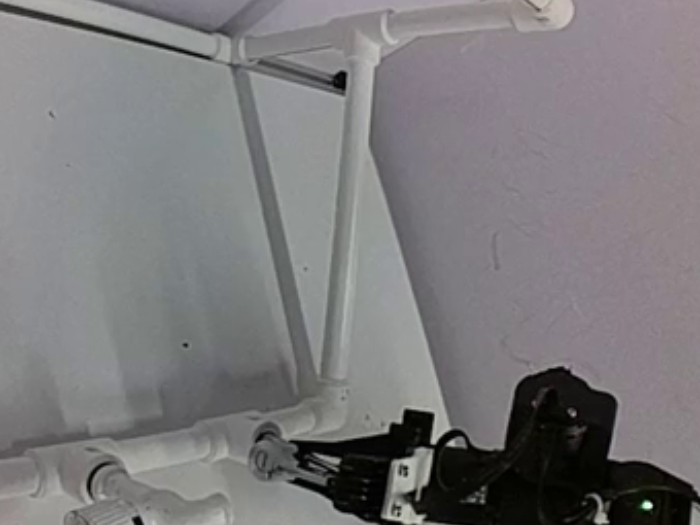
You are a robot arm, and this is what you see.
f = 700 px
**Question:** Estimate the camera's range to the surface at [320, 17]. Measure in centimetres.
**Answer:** The camera is 79 cm from the surface at [320, 17].

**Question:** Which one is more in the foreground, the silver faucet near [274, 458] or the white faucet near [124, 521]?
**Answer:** The white faucet is closest.

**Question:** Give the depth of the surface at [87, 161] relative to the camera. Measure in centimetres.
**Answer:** The camera is 55 cm from the surface at [87, 161].

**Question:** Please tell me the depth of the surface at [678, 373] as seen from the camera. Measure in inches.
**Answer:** Approximately 28 in.

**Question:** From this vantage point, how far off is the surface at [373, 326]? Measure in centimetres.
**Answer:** Roughly 79 cm from the viewpoint.

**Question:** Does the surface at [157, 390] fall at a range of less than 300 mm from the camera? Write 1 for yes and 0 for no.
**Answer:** 0

